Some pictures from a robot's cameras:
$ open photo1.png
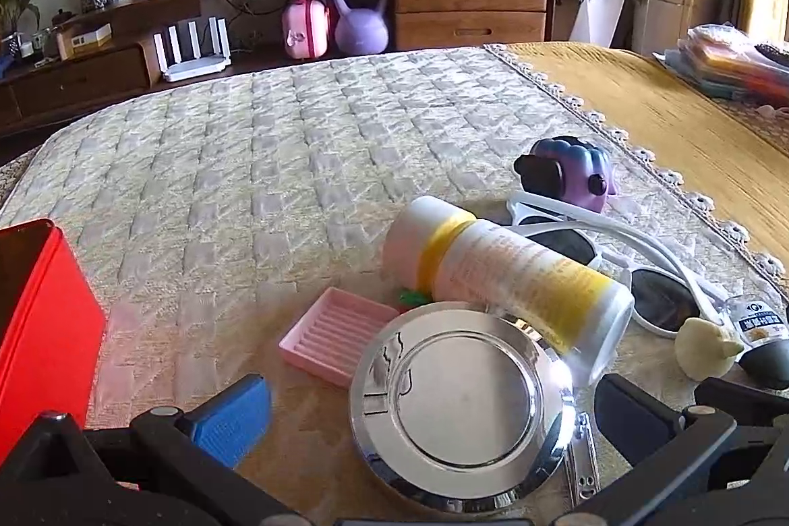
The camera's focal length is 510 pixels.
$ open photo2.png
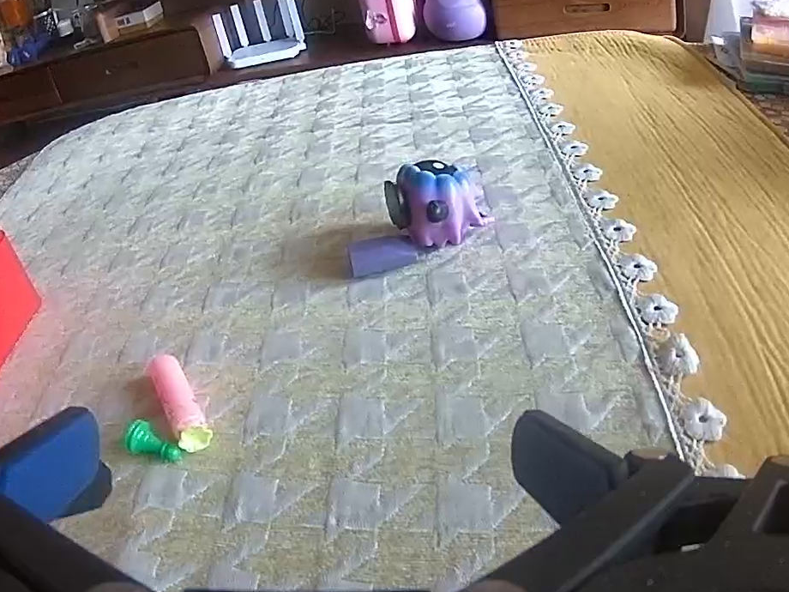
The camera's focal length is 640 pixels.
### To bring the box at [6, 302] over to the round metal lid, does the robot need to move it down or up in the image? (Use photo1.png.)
down

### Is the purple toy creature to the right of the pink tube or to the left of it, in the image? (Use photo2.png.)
right

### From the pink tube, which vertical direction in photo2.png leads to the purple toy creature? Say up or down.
up

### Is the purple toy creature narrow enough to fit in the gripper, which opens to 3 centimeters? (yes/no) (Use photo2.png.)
no

